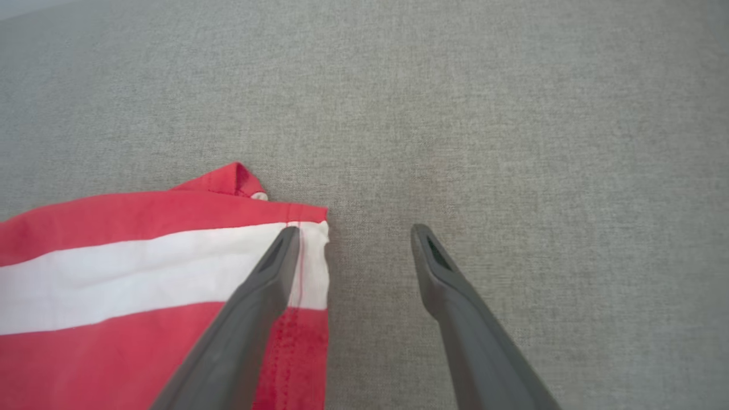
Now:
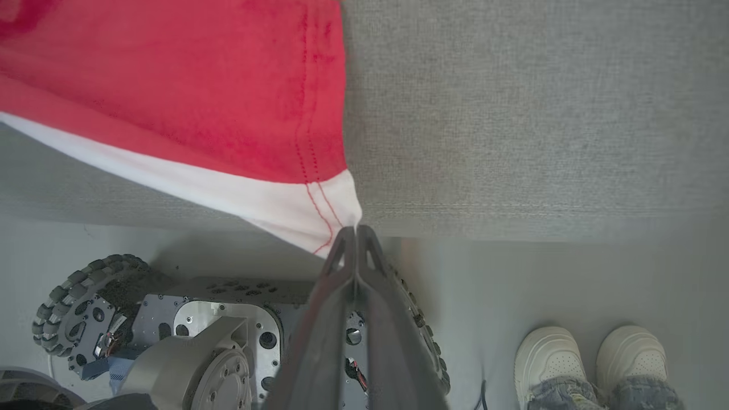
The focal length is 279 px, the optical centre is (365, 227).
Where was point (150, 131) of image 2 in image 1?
out of view
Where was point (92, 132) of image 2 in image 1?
out of view
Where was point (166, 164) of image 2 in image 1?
out of view
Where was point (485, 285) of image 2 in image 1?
out of view
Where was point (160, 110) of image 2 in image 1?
out of view
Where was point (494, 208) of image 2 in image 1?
out of view
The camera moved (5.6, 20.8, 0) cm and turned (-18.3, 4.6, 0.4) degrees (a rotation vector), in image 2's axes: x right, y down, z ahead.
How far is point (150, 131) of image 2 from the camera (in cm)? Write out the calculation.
In image 1: out of view, so can't triangulate
Estimated depth ~ 18.2 cm
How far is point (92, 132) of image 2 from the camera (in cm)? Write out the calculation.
In image 1: out of view, so can't triangulate
Estimated depth ~ 17.9 cm
